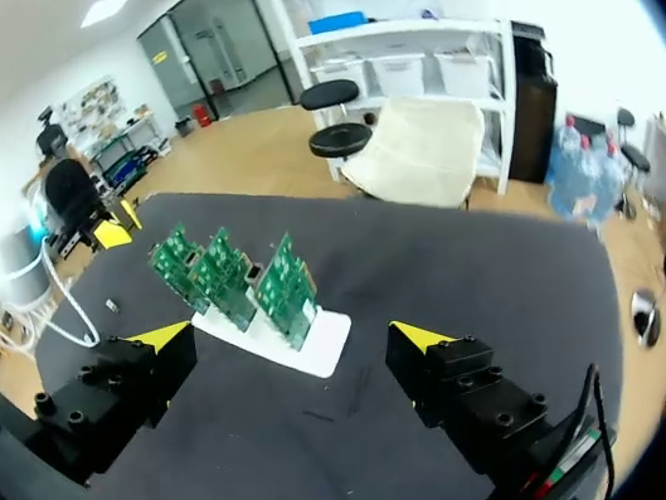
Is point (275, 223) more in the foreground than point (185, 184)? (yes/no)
Yes
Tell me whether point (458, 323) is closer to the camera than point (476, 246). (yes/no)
Yes
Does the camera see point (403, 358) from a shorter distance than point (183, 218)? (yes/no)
Yes
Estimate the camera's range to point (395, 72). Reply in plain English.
109.7 centimetres.
